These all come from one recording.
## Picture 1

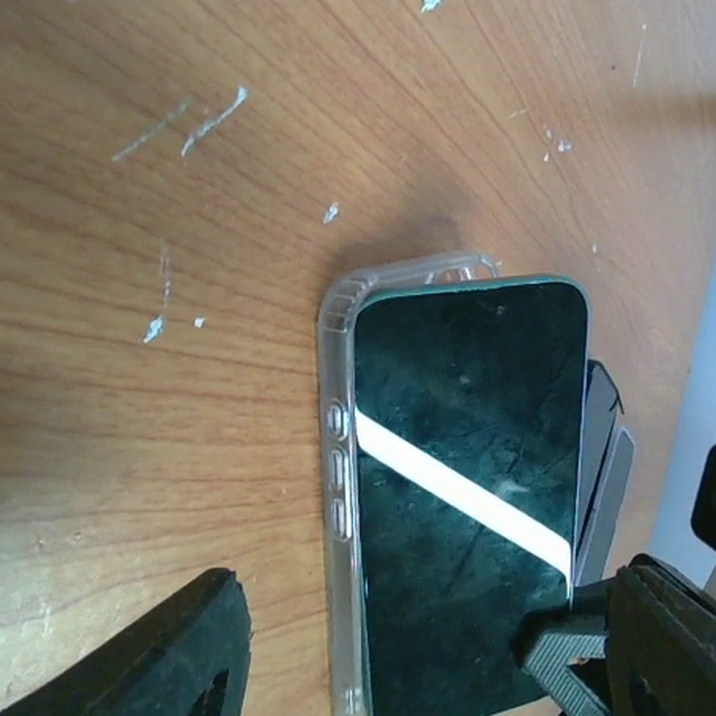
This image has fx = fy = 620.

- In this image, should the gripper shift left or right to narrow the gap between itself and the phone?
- right
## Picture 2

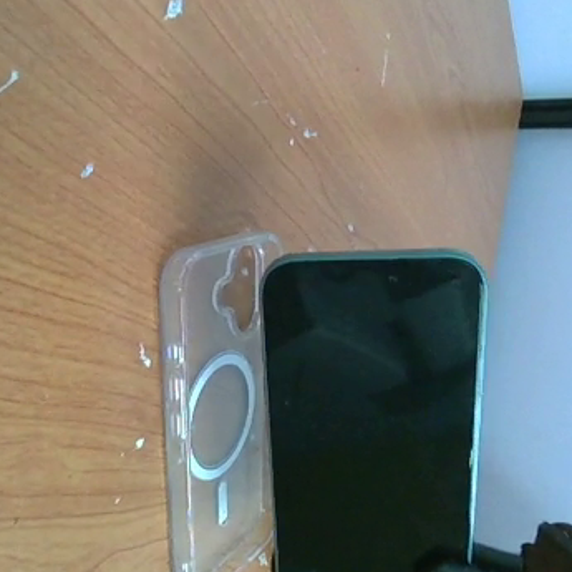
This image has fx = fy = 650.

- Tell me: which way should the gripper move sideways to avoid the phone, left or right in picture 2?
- left
